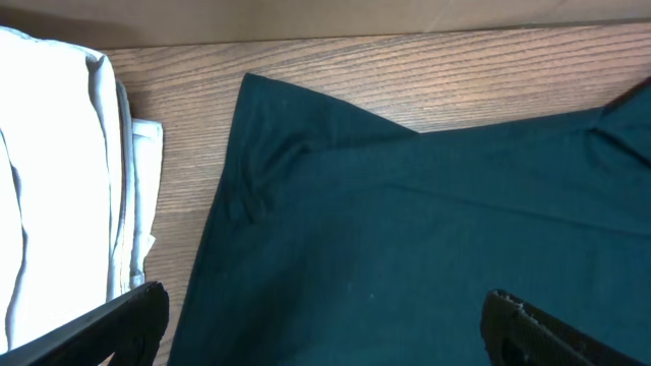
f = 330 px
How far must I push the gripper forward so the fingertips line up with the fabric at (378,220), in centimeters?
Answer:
The approach depth from the fingertips to the fabric at (378,220) is about 20.7 centimeters.
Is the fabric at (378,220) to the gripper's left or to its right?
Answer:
Measured against the claw, the fabric at (378,220) lies right.
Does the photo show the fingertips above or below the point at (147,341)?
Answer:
The fingertips appear above the point at (147,341) in the photo.
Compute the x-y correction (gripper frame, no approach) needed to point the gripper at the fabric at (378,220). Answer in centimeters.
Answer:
Aligning the claw with the fabric at (378,220) in the gripper's frame takes 5.2 centimeters to the right and 10.3 centimeters down.
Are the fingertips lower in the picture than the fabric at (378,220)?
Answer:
Yes.
